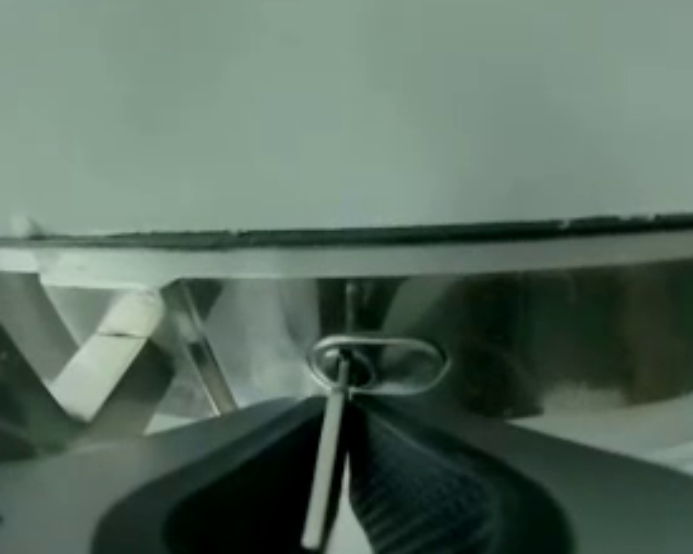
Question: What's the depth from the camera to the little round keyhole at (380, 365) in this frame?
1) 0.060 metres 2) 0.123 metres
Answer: 2)

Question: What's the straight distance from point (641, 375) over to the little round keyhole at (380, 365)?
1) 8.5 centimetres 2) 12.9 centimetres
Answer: 1)

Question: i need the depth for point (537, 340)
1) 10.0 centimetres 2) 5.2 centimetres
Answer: 1)

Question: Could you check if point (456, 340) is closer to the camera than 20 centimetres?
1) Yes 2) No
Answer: 1)

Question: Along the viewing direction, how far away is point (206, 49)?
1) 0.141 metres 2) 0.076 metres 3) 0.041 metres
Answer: 2)

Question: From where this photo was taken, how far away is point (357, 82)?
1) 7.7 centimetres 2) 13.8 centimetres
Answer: 1)

